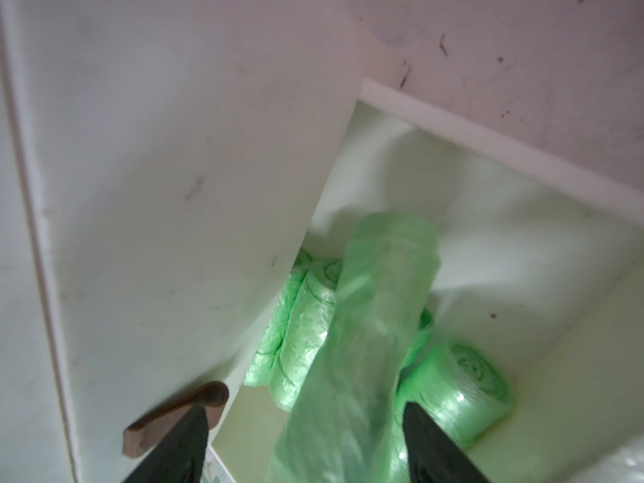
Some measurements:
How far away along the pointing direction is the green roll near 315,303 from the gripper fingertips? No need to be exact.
7 cm
